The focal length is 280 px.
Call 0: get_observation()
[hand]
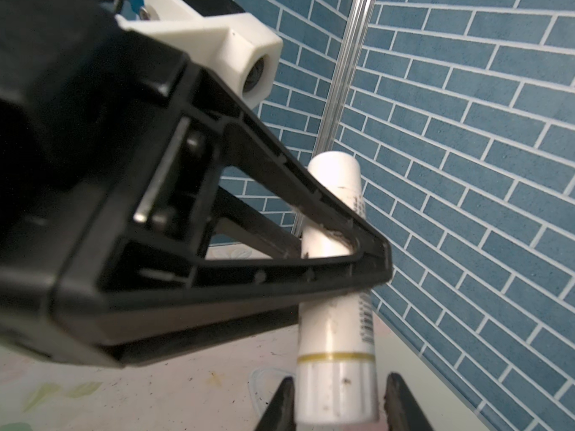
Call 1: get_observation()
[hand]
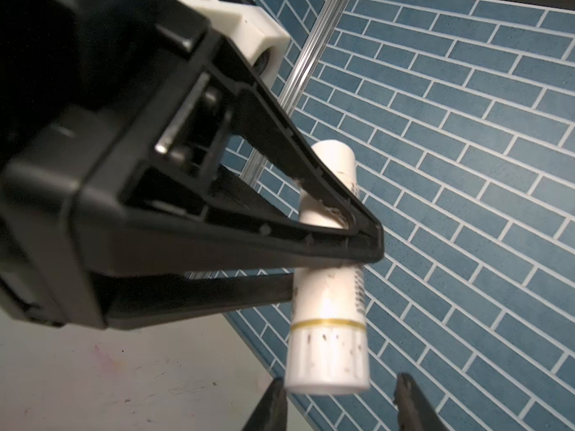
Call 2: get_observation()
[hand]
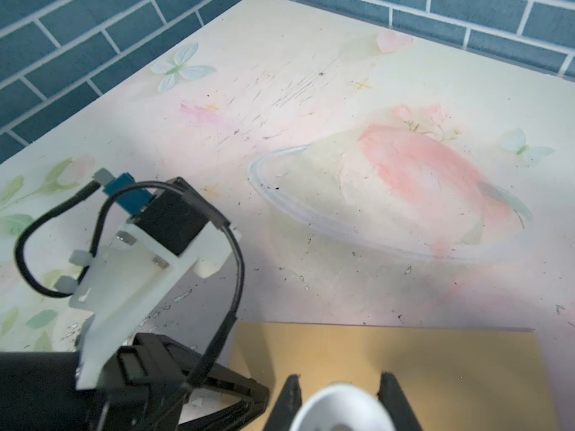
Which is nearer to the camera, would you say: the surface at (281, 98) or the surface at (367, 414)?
the surface at (367, 414)
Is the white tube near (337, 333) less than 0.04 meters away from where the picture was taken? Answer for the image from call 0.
no
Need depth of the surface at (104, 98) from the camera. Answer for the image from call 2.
0.481 meters
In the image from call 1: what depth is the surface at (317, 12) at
0.710 meters
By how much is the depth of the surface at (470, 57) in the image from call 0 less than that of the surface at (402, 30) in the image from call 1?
0.158 meters
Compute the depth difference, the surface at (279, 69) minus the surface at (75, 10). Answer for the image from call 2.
-0.063 meters
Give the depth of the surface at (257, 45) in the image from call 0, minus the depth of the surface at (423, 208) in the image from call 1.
-0.379 meters
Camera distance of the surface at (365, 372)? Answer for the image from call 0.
0.079 meters
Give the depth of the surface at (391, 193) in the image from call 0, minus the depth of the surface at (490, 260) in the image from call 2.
0.381 meters
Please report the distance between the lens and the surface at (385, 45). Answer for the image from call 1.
0.624 meters
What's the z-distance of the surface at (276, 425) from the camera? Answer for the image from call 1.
0.076 meters
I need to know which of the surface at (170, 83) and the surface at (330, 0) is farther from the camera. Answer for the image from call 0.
the surface at (330, 0)
